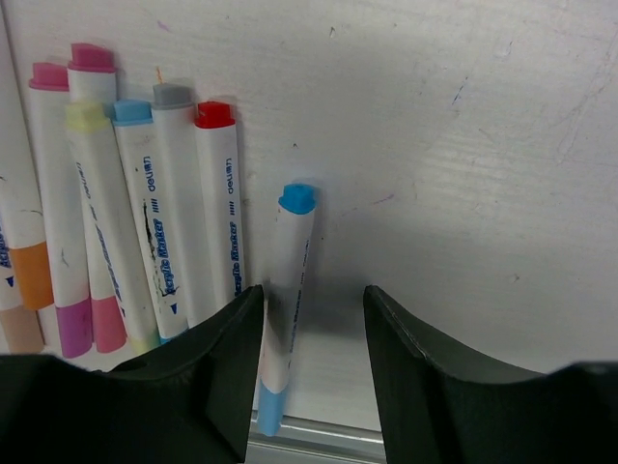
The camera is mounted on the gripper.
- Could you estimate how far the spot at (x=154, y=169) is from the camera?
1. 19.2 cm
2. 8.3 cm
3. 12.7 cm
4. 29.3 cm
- 3.
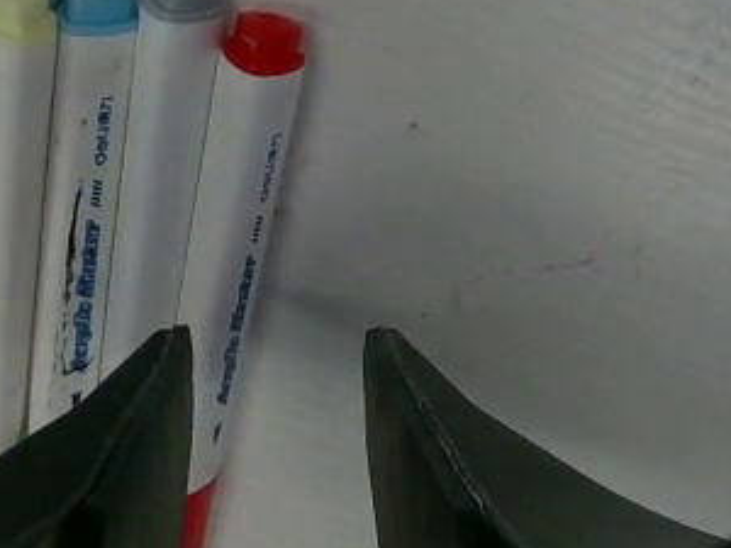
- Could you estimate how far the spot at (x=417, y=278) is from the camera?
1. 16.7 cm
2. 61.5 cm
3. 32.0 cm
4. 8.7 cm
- 1.
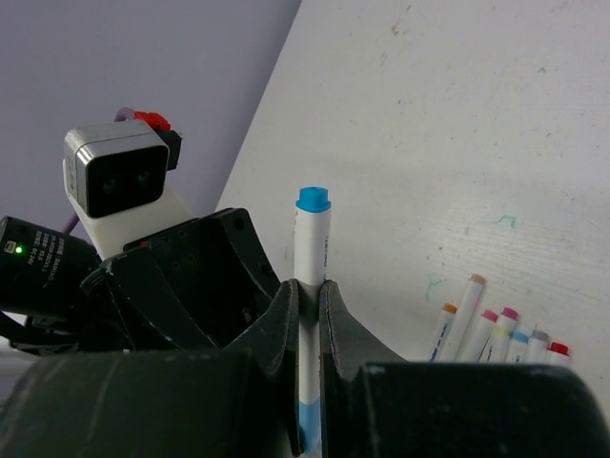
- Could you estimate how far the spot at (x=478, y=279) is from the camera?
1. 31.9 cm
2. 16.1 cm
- 1.
